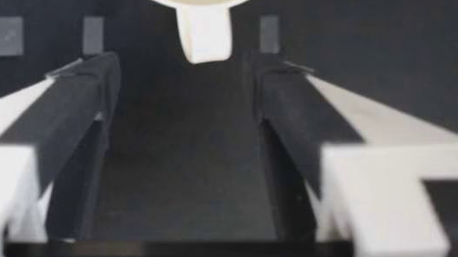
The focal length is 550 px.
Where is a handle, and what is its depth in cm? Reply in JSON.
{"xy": [203, 26], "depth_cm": 21.3}
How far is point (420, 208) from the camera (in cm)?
5.9
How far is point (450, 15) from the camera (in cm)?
29.3
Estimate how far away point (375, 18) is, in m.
0.289
